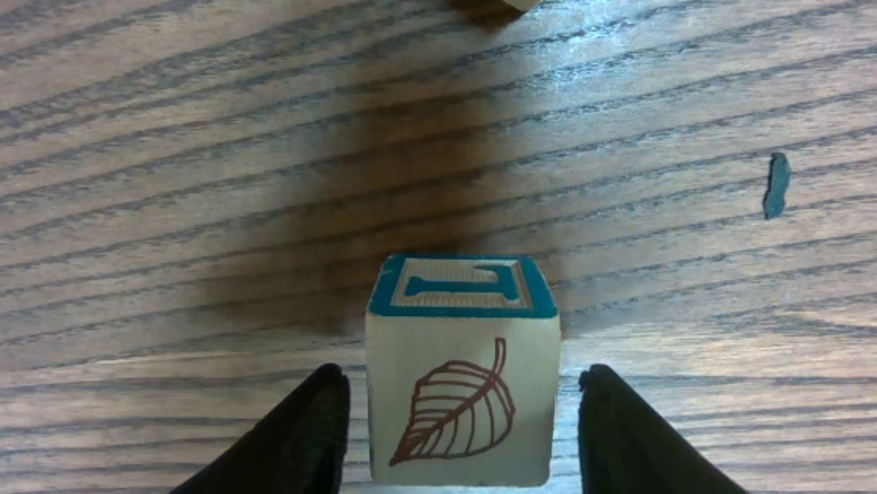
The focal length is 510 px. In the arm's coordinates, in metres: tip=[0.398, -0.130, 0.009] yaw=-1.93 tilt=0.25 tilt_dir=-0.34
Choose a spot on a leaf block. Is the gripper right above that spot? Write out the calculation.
Leaf block: at (466, 340)
Where the gripper would land: (452, 393)
Offset right in the image: about 0.002 m
Offset up in the image: about 0.019 m
Image right, in the arm's axes = (cos(yaw), sin(yaw)) = (cos(-1.93), sin(-1.93)) = (-0.352, -0.936)
Image up, in the arm's axes = (-sin(yaw), cos(yaw)) = (0.936, -0.352)
Move = offset right * image right + offset up * image up = 0.002 * (-0.352, -0.936) + 0.019 * (0.936, -0.352) = (0.017, -0.009) m
Goal = tip + move = (0.398, -0.130) + (0.017, -0.009) = (0.415, -0.139) m
Distance to move = sqrt(0.017^2 + (-0.009)^2) = 0.019 m
Lined up (within 0.02 m)? 0.019 < 0.02, so yes
